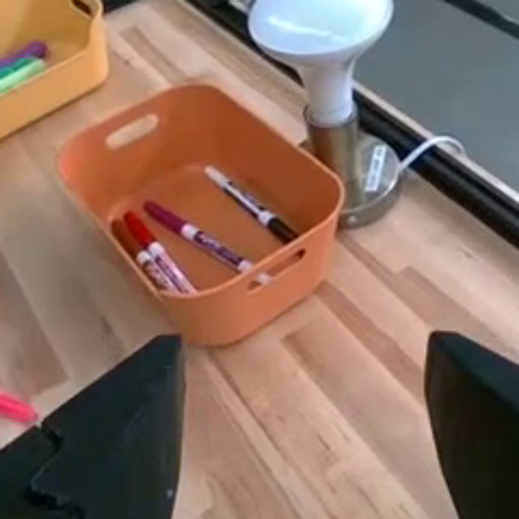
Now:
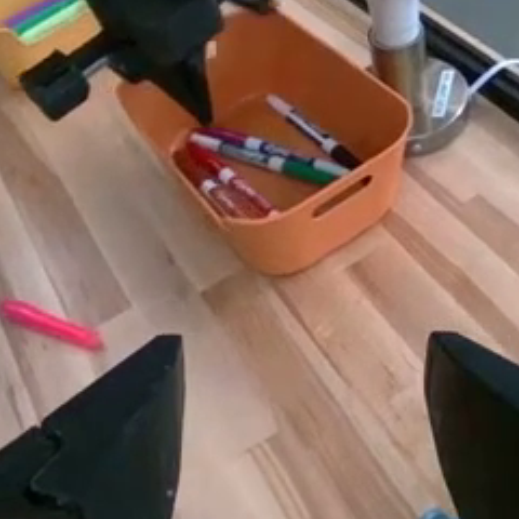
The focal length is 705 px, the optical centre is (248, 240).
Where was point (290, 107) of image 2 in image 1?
[228, 179]
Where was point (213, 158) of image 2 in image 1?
[150, 229]
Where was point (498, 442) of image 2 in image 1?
on the gripper
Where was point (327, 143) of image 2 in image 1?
[263, 216]
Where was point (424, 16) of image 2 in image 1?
[357, 94]
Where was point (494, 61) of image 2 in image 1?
[423, 138]
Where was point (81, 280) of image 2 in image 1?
[16, 349]
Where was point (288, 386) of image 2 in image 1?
[225, 458]
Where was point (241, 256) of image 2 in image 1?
[178, 328]
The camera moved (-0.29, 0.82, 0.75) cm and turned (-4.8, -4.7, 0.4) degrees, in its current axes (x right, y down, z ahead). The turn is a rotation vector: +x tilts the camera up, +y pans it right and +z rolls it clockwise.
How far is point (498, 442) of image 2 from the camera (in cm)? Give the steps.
Same point in image 1: it moves with the camera, so can't triangulate
Estimated depth ≈ 8.1 cm
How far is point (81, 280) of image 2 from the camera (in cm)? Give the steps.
Same point in image 1: (16, 349)
Lens distortion: small
Corrected for the turn = (16, 349) rotated by (4.8, 4.7, -0.4) degrees = (81, 289)
Disparity in y = 289 - 280 = 9 px, too small to triangulate
Estimated depth ≈ 52.0 cm
